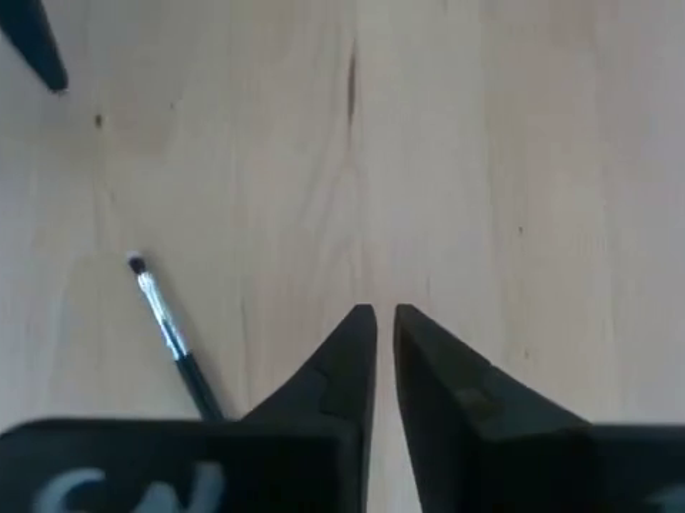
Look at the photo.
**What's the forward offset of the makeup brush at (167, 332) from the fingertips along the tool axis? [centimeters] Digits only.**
4.4

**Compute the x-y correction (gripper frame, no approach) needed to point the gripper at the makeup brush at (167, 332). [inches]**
left: 2.8, down: 1.0

